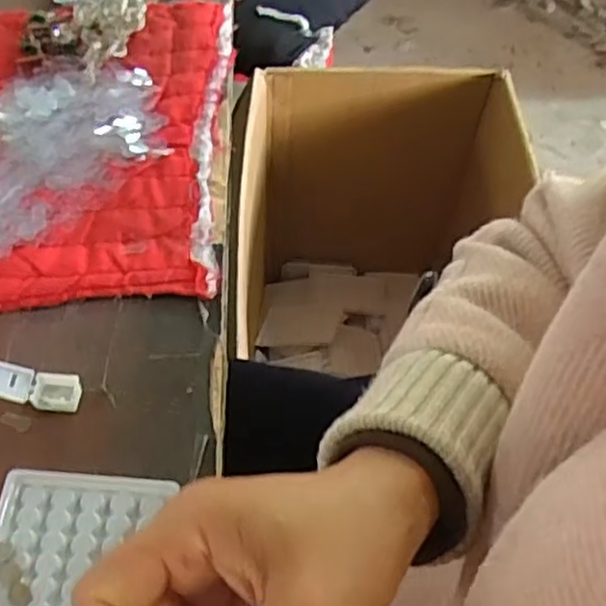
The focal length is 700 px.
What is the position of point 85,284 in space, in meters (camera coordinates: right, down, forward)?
(-0.138, -0.011, 0.437)

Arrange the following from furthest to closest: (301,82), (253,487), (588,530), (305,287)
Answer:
(305,287) > (301,82) > (253,487) > (588,530)

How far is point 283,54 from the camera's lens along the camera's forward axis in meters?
0.966

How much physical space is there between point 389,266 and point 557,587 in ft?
3.532

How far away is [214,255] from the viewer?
46.1cm

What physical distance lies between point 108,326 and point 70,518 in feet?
0.410

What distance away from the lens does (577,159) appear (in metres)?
1.603

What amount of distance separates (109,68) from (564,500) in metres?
0.478

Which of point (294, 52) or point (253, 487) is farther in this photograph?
point (294, 52)

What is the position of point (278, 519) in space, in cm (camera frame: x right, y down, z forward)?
(-0.8, 7.1, 22.5)

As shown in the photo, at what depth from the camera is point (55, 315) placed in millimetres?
430

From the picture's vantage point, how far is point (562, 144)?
1.607 metres

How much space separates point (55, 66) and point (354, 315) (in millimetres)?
732

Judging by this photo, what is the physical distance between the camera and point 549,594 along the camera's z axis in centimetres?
20.8

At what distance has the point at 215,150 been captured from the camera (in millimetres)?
522

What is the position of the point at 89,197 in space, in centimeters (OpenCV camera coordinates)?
(-14.9, -7.3, 48.2)

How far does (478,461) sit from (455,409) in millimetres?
21

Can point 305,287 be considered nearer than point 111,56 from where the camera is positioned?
No

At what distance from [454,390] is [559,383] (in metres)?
0.047

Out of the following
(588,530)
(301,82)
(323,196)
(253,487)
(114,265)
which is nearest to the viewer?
(588,530)

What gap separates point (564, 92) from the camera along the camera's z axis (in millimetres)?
1732

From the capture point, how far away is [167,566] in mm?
213

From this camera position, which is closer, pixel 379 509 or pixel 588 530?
pixel 588 530
